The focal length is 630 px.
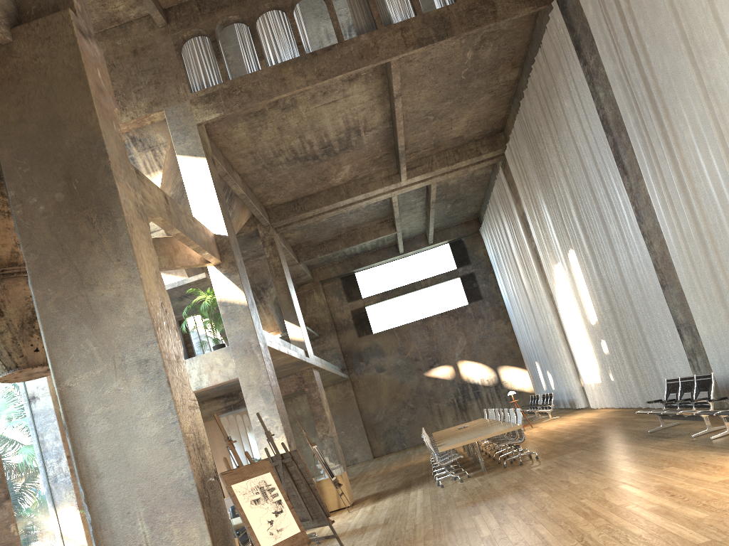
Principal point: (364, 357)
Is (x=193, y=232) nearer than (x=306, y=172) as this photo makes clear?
Yes

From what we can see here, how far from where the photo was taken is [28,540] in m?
43.8

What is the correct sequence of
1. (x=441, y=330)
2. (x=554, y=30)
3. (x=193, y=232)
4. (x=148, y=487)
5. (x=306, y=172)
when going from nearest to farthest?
(x=148, y=487) < (x=193, y=232) < (x=554, y=30) < (x=306, y=172) < (x=441, y=330)

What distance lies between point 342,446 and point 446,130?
1539 cm

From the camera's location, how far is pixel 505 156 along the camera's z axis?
66.3 feet

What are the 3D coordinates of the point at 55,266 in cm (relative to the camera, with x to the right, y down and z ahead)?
(-303, -89, 614)

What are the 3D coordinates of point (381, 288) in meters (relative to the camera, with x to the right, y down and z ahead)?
(1.57, -6.51, 58.74)

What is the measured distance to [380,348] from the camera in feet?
97.0

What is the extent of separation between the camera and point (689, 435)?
377 inches

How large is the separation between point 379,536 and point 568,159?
10.2 m

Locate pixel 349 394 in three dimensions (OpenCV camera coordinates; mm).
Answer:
(-681, 1749, 29190)

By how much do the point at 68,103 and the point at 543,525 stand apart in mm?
6557

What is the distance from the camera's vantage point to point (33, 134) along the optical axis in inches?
247

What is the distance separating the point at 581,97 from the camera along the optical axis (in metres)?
12.8

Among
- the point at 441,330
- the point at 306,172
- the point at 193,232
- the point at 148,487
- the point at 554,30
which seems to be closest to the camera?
the point at 148,487

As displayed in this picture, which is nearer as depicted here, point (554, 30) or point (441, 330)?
point (554, 30)

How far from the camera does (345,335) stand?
2976 cm

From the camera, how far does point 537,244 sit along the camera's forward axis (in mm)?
19731

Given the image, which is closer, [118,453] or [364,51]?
[118,453]

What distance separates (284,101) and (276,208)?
246 inches

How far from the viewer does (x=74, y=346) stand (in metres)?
6.05

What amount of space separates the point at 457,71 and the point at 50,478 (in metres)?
13.4

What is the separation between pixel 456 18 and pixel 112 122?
9.22 metres
